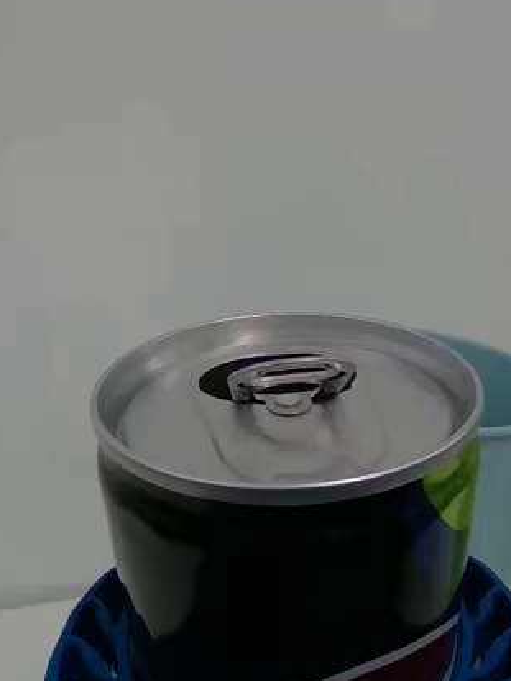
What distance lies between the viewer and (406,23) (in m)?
0.42

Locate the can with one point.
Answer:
(290, 542)

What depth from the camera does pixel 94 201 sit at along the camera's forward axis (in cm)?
40.7

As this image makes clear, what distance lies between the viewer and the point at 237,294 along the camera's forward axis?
450 mm

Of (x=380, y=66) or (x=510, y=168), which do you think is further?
(x=510, y=168)

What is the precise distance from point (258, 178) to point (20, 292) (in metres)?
0.17

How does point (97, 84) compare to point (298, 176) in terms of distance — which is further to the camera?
point (298, 176)

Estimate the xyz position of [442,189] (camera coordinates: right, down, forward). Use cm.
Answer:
(13.8, -11.2, 46.8)

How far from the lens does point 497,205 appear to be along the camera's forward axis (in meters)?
0.48

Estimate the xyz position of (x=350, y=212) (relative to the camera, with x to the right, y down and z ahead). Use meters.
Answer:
(0.068, -0.091, 0.453)

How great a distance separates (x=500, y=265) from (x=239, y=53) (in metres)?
0.26

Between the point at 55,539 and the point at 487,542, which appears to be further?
the point at 55,539

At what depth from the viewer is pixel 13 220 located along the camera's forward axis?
1.310ft

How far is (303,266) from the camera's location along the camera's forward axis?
456mm

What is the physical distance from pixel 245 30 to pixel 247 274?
0.15 metres

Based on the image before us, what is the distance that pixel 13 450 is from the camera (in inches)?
17.47

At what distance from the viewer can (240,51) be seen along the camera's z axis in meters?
0.40

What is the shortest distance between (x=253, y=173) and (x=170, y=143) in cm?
5.7
